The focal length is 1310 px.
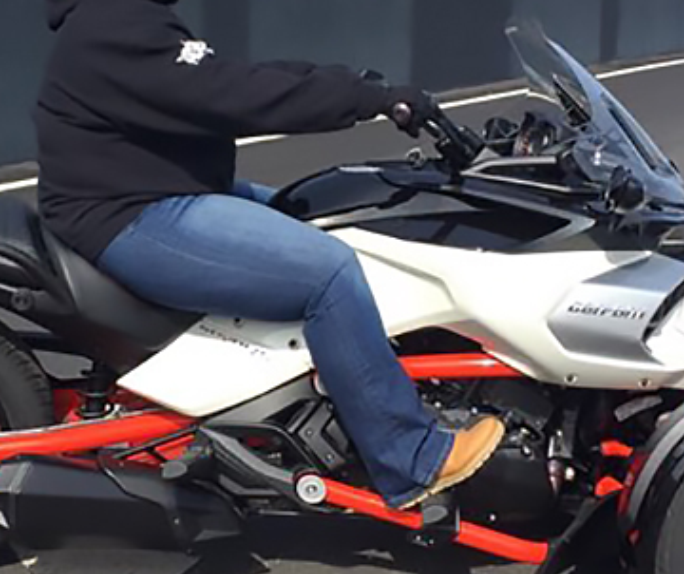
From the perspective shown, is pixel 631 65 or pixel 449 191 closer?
pixel 449 191

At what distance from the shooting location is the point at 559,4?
1827 centimetres

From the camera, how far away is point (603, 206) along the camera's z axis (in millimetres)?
3052

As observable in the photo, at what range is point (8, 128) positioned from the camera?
10.2 meters

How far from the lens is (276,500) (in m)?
3.32

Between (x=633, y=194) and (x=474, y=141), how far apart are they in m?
0.45

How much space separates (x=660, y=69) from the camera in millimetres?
19256

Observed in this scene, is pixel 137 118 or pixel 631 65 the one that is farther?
pixel 631 65

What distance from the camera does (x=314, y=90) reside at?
9.91 feet

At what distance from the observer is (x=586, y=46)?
63.2ft

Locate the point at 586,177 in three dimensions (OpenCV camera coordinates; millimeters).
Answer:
(569, -255, 3033)

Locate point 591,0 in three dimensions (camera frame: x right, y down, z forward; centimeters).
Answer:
(370, -423, 1913)

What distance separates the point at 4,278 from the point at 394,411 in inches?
40.2

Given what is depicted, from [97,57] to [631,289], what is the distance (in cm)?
139

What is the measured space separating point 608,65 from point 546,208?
17.1 m

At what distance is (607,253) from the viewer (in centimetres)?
312

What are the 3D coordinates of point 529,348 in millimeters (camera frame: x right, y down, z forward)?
(445, 146, 3121)

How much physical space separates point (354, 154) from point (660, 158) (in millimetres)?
7305

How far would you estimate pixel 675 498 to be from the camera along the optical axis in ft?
10.0

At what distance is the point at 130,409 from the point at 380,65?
11.7 metres

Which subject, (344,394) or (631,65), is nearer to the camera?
(344,394)
